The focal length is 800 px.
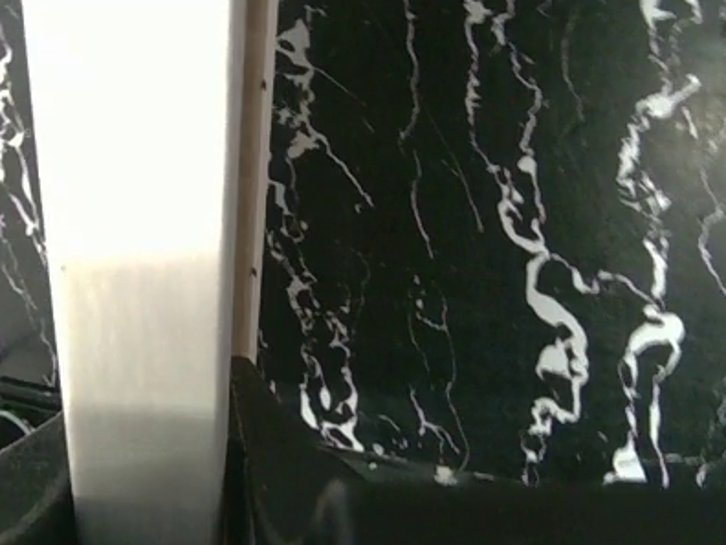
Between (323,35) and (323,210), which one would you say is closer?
(323,35)

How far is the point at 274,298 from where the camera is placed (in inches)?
18.18

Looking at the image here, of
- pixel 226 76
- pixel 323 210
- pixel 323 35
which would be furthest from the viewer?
pixel 323 210

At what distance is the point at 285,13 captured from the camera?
381 mm

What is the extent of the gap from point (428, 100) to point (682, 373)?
6.44 inches

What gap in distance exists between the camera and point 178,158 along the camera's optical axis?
7.5 centimetres

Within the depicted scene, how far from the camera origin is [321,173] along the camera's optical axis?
1.347 ft

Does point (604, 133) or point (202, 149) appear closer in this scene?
point (202, 149)

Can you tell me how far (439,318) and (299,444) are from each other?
325 millimetres

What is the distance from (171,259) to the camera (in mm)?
79

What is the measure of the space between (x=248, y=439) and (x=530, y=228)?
0.966 ft

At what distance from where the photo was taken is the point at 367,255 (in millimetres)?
421

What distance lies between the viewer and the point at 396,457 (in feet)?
1.55

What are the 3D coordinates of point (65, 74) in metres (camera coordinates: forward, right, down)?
(0.070, -0.027, -0.018)

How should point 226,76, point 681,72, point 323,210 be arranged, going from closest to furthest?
point 226,76
point 681,72
point 323,210

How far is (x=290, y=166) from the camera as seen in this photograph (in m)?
0.42

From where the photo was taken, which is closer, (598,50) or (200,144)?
(200,144)

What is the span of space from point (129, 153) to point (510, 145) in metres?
0.30

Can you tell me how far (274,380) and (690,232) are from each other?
0.25 m

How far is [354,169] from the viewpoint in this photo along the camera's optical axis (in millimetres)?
402

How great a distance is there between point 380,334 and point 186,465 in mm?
352

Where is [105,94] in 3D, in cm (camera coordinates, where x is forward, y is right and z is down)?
(7.1, -2.4, -1.7)

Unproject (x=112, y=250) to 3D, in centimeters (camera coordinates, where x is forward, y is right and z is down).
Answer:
(7.8, -2.5, -0.2)
